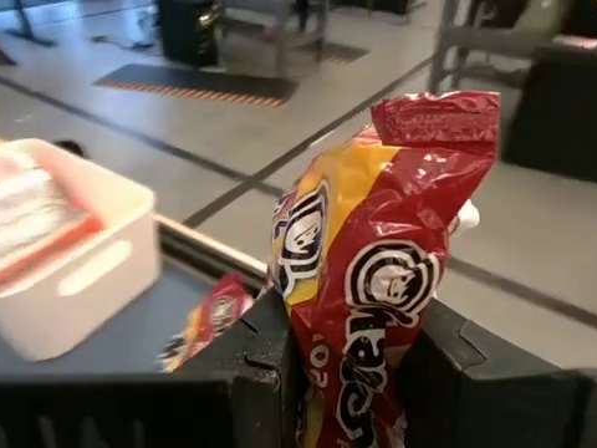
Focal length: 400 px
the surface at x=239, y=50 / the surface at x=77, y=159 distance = 3.37 m.
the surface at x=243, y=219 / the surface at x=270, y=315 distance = 1.67 m.
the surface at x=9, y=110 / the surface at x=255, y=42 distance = 1.91 m.
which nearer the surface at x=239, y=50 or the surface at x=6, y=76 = The surface at x=6, y=76.
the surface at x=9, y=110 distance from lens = 2.50 m.
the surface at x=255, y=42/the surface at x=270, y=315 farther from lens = The surface at x=255, y=42.
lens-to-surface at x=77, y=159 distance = 0.37 m.
